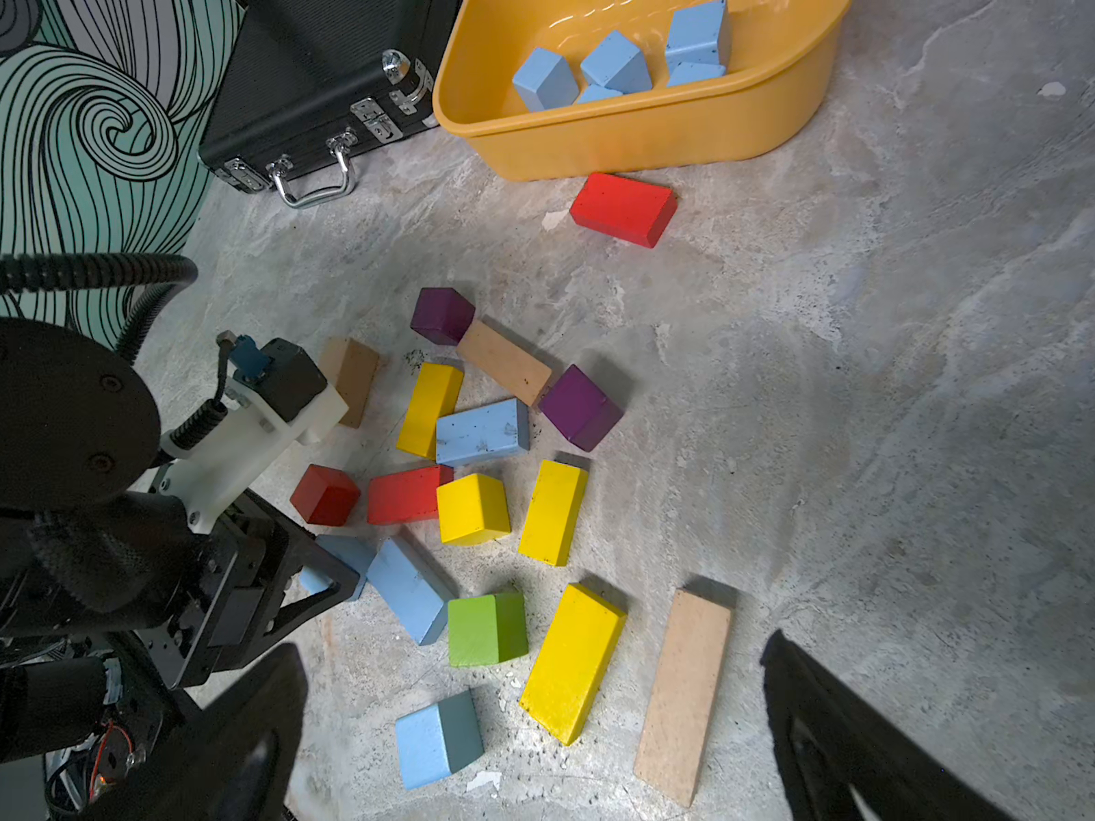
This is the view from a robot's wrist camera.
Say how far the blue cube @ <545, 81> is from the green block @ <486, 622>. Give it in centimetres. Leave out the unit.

32.7

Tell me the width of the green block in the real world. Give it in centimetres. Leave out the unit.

4.1

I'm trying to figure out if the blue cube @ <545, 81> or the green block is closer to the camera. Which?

green block

